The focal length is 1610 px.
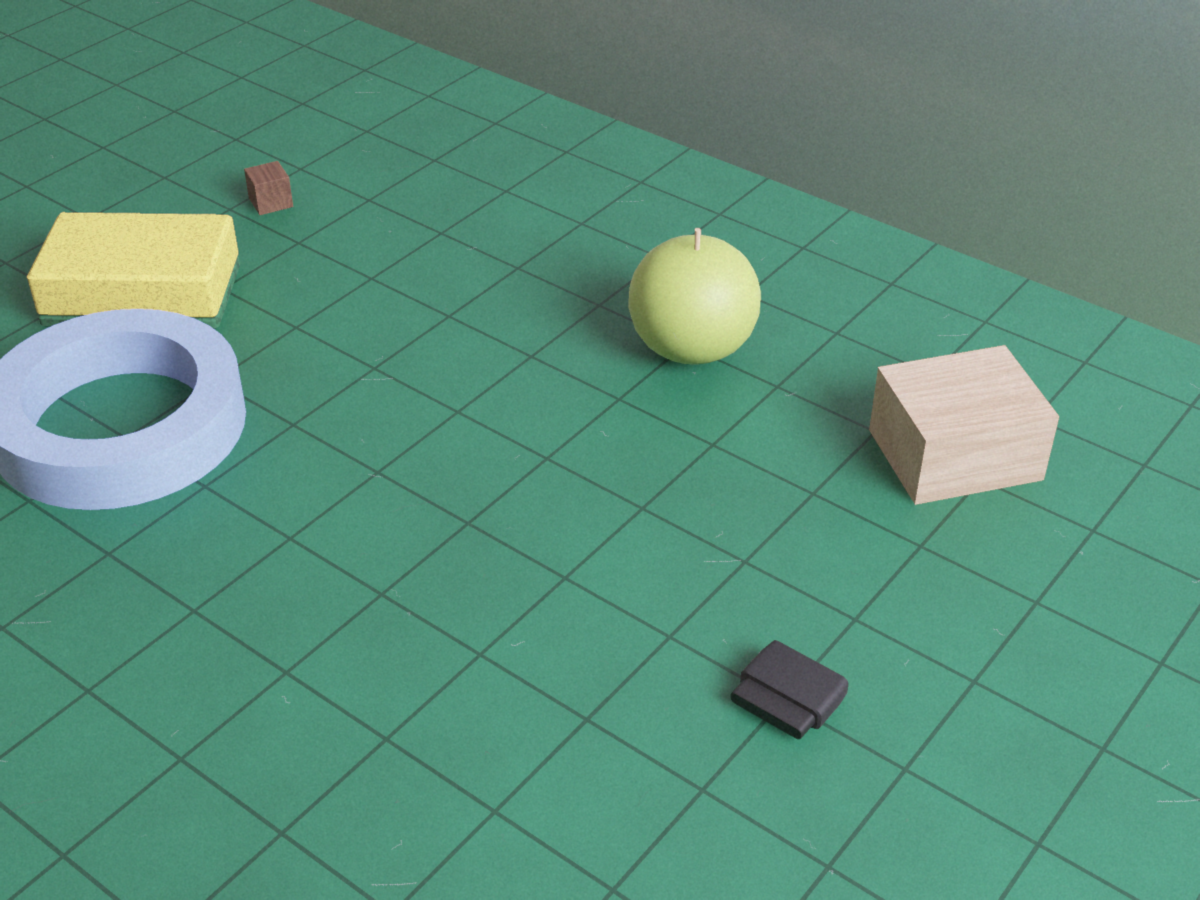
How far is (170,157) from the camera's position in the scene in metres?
0.90

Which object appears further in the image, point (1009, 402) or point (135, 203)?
point (135, 203)

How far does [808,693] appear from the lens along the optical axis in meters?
0.59

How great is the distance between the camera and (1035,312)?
786mm

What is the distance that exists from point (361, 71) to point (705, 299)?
358 millimetres

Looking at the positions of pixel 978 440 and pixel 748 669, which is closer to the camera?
pixel 748 669

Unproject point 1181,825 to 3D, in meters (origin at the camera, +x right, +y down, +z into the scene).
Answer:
(0.202, 0.130, 0.558)

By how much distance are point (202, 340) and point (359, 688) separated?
20.7 centimetres

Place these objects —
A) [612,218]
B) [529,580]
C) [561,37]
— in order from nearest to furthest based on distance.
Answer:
1. [529,580]
2. [612,218]
3. [561,37]

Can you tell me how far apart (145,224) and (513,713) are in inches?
13.48

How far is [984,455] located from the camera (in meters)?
0.67

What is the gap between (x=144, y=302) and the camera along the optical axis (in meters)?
0.77

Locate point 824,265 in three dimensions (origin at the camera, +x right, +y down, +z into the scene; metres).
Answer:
(0.114, -0.094, 0.816)

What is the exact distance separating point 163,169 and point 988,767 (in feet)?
1.83

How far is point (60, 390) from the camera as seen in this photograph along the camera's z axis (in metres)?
0.73

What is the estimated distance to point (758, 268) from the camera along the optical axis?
0.81 m

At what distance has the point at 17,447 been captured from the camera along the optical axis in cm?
67.2
